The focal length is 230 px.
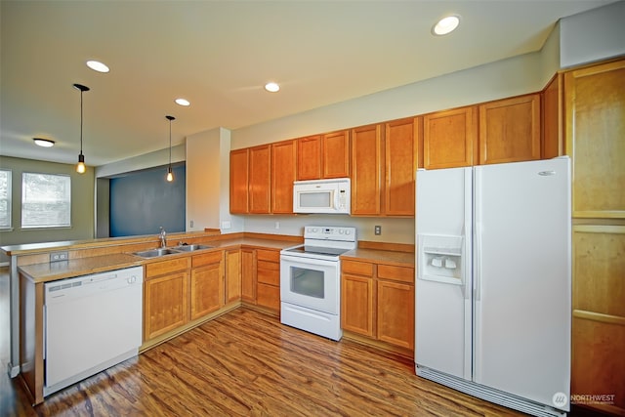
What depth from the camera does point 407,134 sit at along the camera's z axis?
256 cm

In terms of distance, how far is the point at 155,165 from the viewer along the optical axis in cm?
552

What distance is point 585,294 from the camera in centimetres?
165

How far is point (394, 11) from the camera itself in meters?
1.66

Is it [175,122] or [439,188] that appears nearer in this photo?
[439,188]

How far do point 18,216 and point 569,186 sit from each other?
10.3 metres

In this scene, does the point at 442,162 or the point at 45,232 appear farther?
the point at 45,232

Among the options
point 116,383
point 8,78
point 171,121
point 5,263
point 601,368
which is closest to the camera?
point 601,368

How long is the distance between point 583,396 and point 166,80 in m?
4.46

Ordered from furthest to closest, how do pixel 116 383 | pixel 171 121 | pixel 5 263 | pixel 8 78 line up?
pixel 5 263, pixel 171 121, pixel 8 78, pixel 116 383

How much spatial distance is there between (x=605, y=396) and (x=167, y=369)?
337cm

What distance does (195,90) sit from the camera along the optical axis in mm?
2732

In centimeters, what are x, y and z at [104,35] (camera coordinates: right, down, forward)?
(-163, -135, 184)

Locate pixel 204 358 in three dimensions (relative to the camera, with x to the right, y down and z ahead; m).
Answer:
(-1.05, 1.46, 2.29)

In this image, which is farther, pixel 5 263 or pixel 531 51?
pixel 5 263

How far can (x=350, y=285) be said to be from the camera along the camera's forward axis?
2.56 meters

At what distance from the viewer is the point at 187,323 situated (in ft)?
9.14

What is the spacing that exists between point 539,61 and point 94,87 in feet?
14.7

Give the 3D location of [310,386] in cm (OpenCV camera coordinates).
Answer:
(-2, 147, 194)

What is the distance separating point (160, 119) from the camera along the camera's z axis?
360 cm

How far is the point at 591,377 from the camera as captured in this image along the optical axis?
1632 mm

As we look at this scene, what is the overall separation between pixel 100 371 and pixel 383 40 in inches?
148

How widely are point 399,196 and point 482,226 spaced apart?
0.89m
